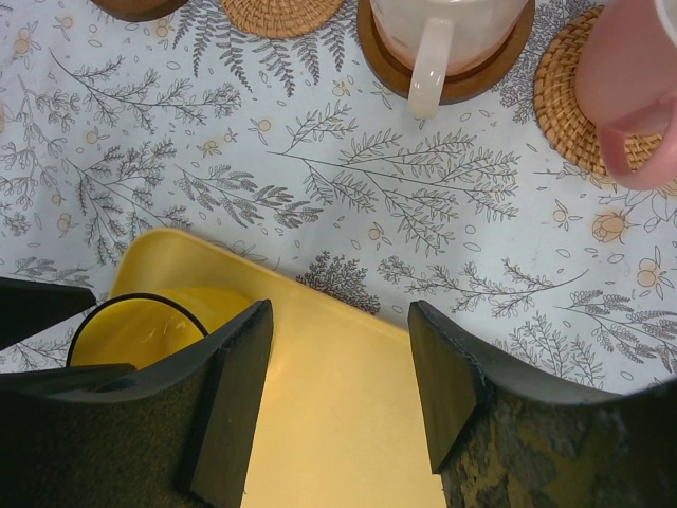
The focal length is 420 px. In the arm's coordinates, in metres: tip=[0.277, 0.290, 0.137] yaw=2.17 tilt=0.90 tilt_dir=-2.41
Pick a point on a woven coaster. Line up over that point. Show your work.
Woven coaster: pixel (267, 18)
Spot straight below the gripper: (373, 289)
Gap right in the picture: about -0.071 m
Gap up in the picture: about 0.183 m
Picture right, in the arm's axes = (cos(yaw), sin(yaw)) = (cos(2.17), sin(2.17)) = (-0.564, 0.826)
Picture up, in the arm's axes = (-sin(yaw), cos(yaw)) = (-0.826, -0.564)
Move = gap right * picture right + gap up * picture up = -0.071 * (-0.564, 0.826) + 0.183 * (-0.826, -0.564) = (-0.111, -0.162) m
Target = tip + move = (0.277, 0.290) + (-0.111, -0.162) = (0.166, 0.128) m
Distance to move = sqrt((-0.111)^2 + (-0.162)^2) = 0.196 m
Already lined up (within 0.02 m)? 0.196 >= 0.02, so no
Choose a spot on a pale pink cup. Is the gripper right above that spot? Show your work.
Pale pink cup: pixel (626, 73)
Spot straight below the gripper: (373, 289)
Gap right in the picture: about 0.120 m
Gap up in the picture: about 0.101 m
Picture right, in the arm's axes = (cos(yaw), sin(yaw)) = (cos(2.17), sin(2.17)) = (-0.564, 0.826)
Picture up, in the arm's axes = (-sin(yaw), cos(yaw)) = (-0.826, -0.564)
Move = gap right * picture right + gap up * picture up = 0.120 * (-0.564, 0.826) + 0.101 * (-0.826, -0.564) = (-0.151, 0.042) m
Target = tip + move = (0.277, 0.290) + (-0.151, 0.042) = (0.126, 0.332) m
Distance to move = sqrt((-0.151)^2 + 0.042^2) = 0.157 m
Lined up (within 0.02 m)? 0.157 >= 0.02, so no
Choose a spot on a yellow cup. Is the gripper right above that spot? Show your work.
Yellow cup: pixel (138, 328)
Spot straight below the gripper: (373, 289)
Gap right in the picture: about -0.138 m
Gap up in the picture: about -0.023 m
Picture right, in the arm's axes = (cos(yaw), sin(yaw)) = (cos(2.17), sin(2.17)) = (-0.564, 0.826)
Picture up, in the arm's axes = (-sin(yaw), cos(yaw)) = (-0.826, -0.564)
Move = gap right * picture right + gap up * picture up = -0.138 * (-0.564, 0.826) + (-0.023) * (-0.826, -0.564) = (0.097, -0.101) m
Target = tip + move = (0.277, 0.290) + (0.097, -0.101) = (0.374, 0.189) m
Distance to move = sqrt(0.097^2 + (-0.101)^2) = 0.140 m
Lined up (within 0.02 m)? 0.140 >= 0.02, so no
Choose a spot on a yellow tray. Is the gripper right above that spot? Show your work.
Yellow tray: pixel (340, 441)
Spot straight below the gripper: (373, 289)
Gap right in the picture: about -0.022 m
Gap up in the picture: about -0.103 m
Picture right, in the arm's axes = (cos(yaw), sin(yaw)) = (cos(2.17), sin(2.17)) = (-0.564, 0.826)
Picture up, in the arm's axes = (-sin(yaw), cos(yaw)) = (-0.826, -0.564)
Move = gap right * picture right + gap up * picture up = -0.022 * (-0.564, 0.826) + (-0.103) * (-0.826, -0.564) = (0.097, 0.040) m
Target = tip + move = (0.277, 0.290) + (0.097, 0.040) = (0.374, 0.330) m
Distance to move = sqrt(0.097^2 + 0.040^2) = 0.105 m
Lined up (within 0.02 m)? 0.105 >= 0.02, so no
